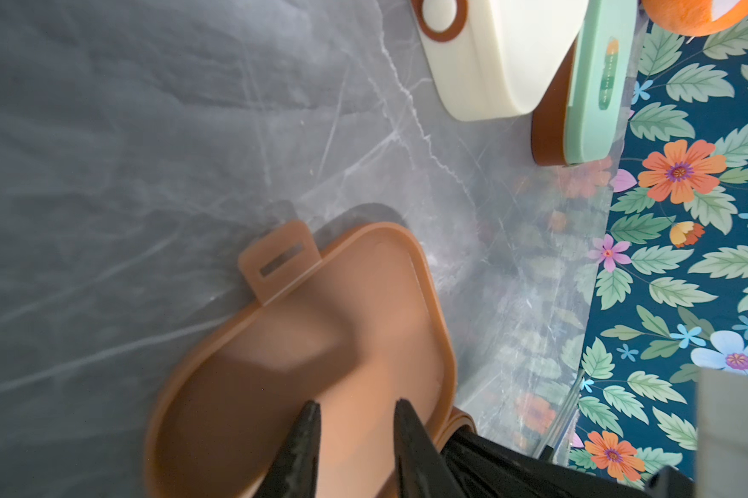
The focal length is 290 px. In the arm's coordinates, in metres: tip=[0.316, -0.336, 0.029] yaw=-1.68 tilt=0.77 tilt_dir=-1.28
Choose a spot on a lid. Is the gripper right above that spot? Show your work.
Lid: at (339, 339)
Spot straight below the gripper: (341, 397)
Gap right in the image ≈ 0.000 m
Gap up in the image ≈ 0.021 m
Image right, in the arm's axes = (cos(yaw), sin(yaw)) = (cos(-1.68), sin(-1.68)) = (-0.109, -0.994)
Image up, in the arm's axes = (-sin(yaw), cos(yaw)) = (0.994, -0.109)
Move = gap right * image right + gap up * image up = 0.000 * (-0.109, -0.994) + 0.021 * (0.994, -0.109) = (0.021, -0.002) m
Target = tip + move = (0.316, -0.336) + (0.021, -0.002) = (0.337, -0.338) m
Distance to move = sqrt(0.021^2 + (-0.002)^2) = 0.021 m
Lined up (within 0.02 m)? 0.021 >= 0.02, so no
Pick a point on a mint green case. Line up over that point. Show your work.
Mint green case: at (606, 34)
Spot straight below the gripper: (341, 397)
Gap right in the image ≈ 0.173 m
Gap up in the image ≈ 0.153 m
Image right, in the arm's axes = (cos(yaw), sin(yaw)) = (cos(-1.68), sin(-1.68)) = (-0.109, -0.994)
Image up, in the arm's axes = (-sin(yaw), cos(yaw)) = (0.994, -0.109)
Move = gap right * image right + gap up * image up = 0.173 * (-0.109, -0.994) + 0.153 * (0.994, -0.109) = (0.133, -0.189) m
Target = tip + move = (0.316, -0.336) + (0.133, -0.189) = (0.449, -0.525) m
Distance to move = sqrt(0.133^2 + (-0.189)^2) = 0.231 m
Lined up before the move (within 0.02 m)? 0.231 >= 0.02, so no
